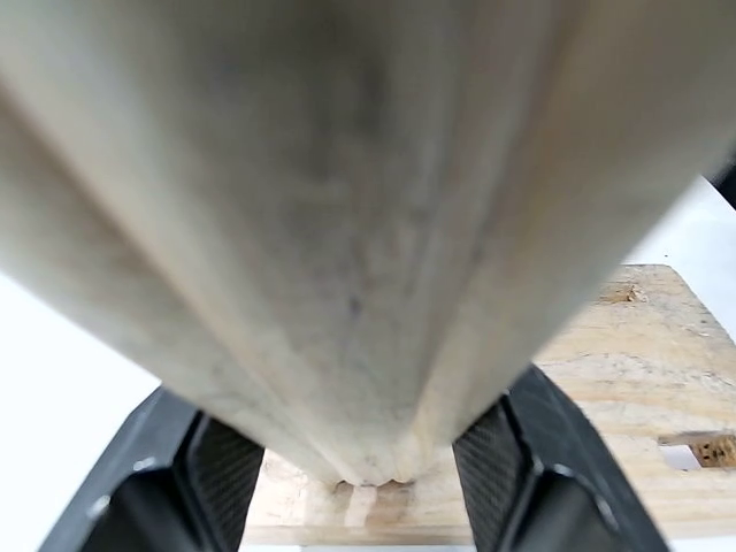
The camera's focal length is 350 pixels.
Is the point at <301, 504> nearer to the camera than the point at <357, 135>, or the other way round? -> point at <357, 135>
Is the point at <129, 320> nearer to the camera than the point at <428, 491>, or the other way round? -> point at <129, 320>
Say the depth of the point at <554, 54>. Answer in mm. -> 30
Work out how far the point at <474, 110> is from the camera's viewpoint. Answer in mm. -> 32
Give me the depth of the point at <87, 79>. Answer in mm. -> 30
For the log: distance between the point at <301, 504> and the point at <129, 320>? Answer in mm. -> 83
